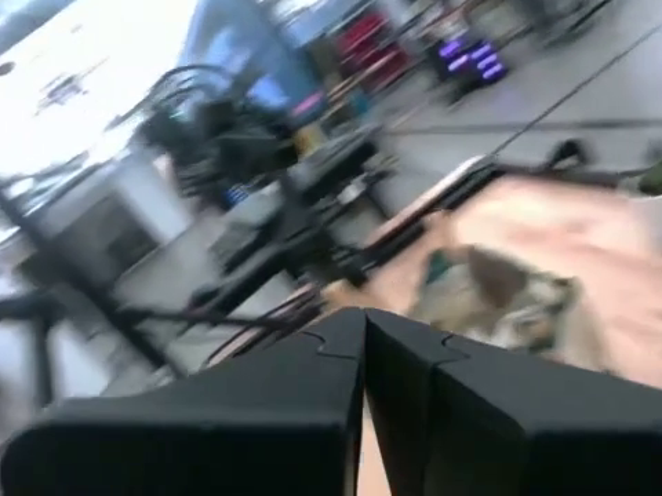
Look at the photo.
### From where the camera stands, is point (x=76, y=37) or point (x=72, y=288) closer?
point (x=72, y=288)

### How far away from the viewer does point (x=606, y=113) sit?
268 centimetres

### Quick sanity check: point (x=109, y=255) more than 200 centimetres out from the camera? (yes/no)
yes

